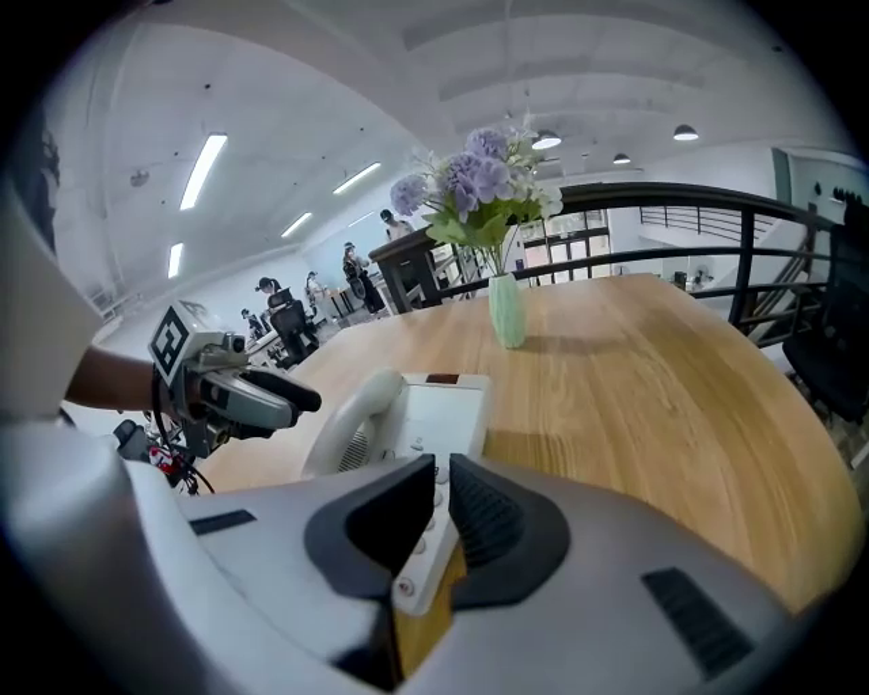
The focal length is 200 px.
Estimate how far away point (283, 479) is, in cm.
24.5
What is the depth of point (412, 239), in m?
0.66
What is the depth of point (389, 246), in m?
0.69
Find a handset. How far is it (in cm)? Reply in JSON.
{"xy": [378, 391], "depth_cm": 22.1}
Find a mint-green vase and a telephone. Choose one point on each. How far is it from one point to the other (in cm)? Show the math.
Mint-green vase: at (505, 300), depth ≈ 29.9 cm
Telephone: at (399, 416), depth ≈ 20.6 cm
Gap in the image plane ≈ 20.5 cm
Depth gap = 29.9 − 20.6 = 9.3 cm
Distance = √(gap in the image plane² + depth gap²) = √(20.5² + 9.3²) = 22.5 cm
